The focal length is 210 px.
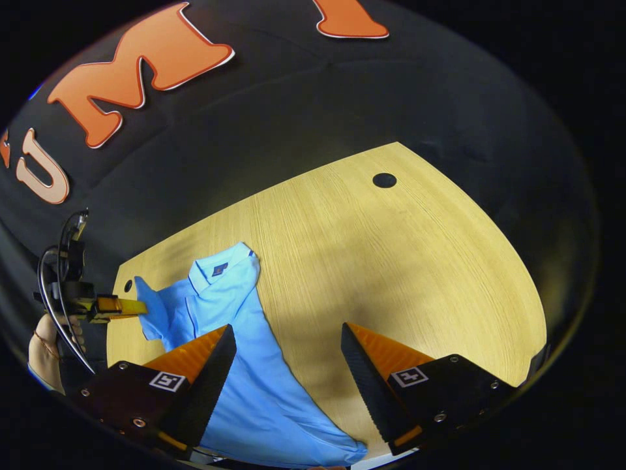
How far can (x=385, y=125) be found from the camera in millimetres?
447

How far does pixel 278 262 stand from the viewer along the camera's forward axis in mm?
394

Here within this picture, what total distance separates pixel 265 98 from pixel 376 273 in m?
0.406

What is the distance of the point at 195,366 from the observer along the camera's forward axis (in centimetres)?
7.5

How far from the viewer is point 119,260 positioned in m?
0.549

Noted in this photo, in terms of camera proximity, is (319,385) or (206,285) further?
(206,285)

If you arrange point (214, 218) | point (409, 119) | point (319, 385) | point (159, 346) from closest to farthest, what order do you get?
point (319, 385), point (159, 346), point (409, 119), point (214, 218)

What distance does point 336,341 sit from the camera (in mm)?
268

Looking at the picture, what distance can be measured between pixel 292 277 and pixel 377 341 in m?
0.263

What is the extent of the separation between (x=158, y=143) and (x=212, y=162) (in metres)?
0.137

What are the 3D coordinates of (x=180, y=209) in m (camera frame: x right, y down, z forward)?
(-0.363, -0.085, 0.494)

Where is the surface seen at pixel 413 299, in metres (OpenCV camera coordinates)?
(0.154, 0.105, 0.274)

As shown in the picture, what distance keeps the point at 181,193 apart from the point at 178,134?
192mm

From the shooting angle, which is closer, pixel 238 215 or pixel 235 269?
pixel 235 269

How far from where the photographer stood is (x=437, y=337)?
22.3cm

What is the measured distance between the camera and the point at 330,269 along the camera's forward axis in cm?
35.2

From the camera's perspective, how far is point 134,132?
248mm

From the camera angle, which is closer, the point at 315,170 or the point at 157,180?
the point at 157,180

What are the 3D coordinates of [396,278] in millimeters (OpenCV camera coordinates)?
(133, 75, 304)

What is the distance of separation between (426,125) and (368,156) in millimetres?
219

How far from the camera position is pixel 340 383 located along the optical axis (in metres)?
0.223

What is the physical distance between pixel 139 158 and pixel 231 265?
0.348 metres

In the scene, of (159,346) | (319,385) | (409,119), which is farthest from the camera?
(409,119)
